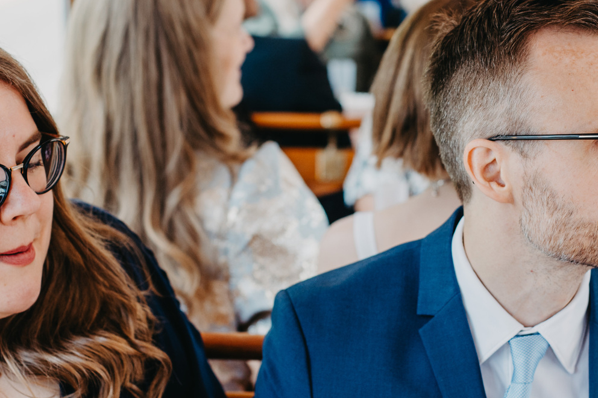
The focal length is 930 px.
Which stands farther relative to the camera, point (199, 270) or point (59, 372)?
point (199, 270)

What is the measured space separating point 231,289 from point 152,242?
222 millimetres

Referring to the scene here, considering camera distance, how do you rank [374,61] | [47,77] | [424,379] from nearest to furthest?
[424,379]
[47,77]
[374,61]

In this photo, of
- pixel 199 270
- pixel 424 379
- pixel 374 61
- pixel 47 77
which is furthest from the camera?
pixel 374 61

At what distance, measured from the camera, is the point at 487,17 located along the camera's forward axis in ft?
4.34

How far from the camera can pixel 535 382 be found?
130 cm

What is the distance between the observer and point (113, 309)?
1.53 meters

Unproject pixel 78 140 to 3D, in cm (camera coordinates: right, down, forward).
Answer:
(-51, -14, 222)

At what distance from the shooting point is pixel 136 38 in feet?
7.15

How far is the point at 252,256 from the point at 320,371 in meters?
0.92

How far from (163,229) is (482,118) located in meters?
1.01

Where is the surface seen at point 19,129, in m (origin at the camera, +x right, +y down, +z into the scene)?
(-0.39, -0.10, 1.34)

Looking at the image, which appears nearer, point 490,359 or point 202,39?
point 490,359

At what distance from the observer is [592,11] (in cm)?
126

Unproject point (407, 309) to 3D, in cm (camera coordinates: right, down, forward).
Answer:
(16, 16, 133)

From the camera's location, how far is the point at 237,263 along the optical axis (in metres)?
2.20

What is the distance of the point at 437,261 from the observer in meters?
1.35

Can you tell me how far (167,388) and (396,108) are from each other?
2.96 feet

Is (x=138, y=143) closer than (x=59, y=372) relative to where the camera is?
No

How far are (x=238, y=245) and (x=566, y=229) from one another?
3.50ft

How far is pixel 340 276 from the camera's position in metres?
1.38

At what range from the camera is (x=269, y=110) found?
382cm

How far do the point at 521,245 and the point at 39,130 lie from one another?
0.73m
